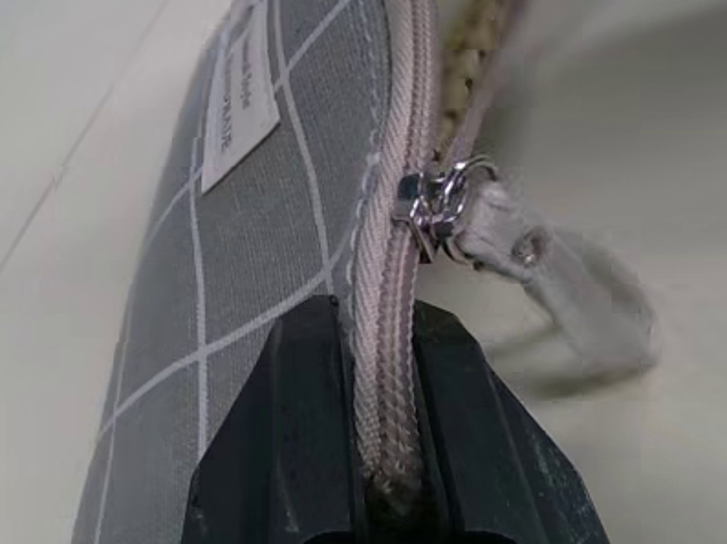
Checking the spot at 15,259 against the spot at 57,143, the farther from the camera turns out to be the spot at 57,143.
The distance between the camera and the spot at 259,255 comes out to 5.0 in.
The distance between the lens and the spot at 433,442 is 2.7 in.
